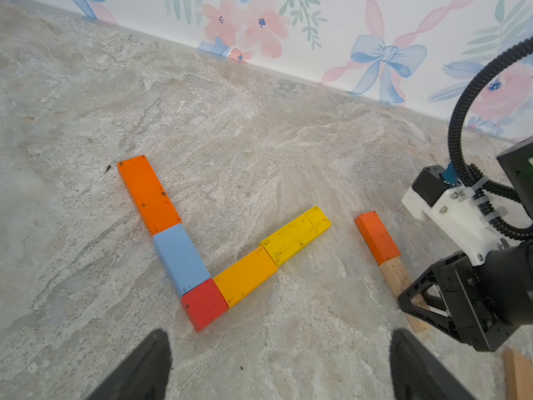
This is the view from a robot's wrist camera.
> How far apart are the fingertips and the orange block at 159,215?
23.1 cm.
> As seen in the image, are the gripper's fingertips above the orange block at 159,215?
No.
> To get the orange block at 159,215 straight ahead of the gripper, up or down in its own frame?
Down.
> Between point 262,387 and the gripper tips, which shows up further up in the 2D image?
The gripper tips.
